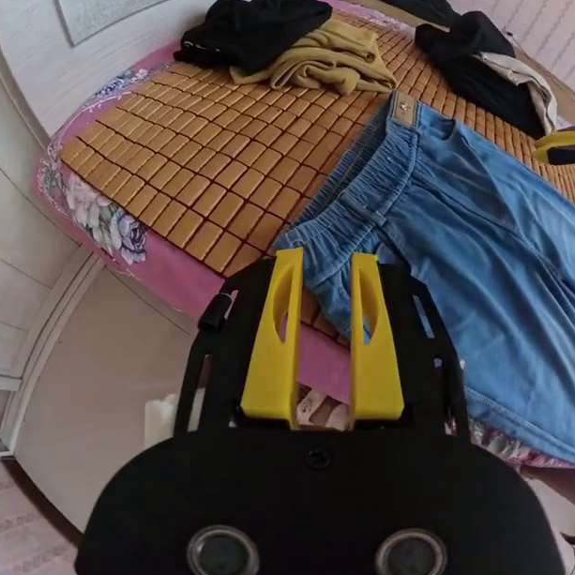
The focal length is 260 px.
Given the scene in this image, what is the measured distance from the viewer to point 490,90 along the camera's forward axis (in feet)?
1.22

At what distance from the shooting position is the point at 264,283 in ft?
0.33

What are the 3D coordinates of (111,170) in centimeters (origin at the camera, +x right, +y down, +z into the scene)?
(-23.7, -14.1, 28.5)

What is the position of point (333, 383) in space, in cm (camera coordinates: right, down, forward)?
(4.4, 9.8, 25.8)

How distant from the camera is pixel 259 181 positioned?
0.946 feet

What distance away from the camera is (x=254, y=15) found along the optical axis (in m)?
0.28

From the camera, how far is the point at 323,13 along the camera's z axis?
0.31 metres

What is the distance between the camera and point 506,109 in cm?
37.2

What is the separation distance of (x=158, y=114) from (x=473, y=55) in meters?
0.71

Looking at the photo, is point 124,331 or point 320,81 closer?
point 320,81

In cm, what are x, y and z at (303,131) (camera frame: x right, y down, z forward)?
(1.7, -21.1, 32.0)

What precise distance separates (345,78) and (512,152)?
368 mm

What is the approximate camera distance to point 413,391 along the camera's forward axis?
0.06 metres

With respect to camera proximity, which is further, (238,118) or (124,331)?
(124,331)

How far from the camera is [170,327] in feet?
2.71

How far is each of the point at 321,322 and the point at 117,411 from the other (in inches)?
34.34

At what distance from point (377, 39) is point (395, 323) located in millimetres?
761

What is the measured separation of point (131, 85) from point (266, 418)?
557 mm

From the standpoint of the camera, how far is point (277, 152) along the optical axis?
30.4 cm

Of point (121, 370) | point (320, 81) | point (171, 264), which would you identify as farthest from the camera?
point (121, 370)

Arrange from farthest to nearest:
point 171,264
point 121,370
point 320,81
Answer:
point 121,370 → point 320,81 → point 171,264

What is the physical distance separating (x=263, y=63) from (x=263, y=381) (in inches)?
17.39

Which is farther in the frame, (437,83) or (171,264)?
(437,83)
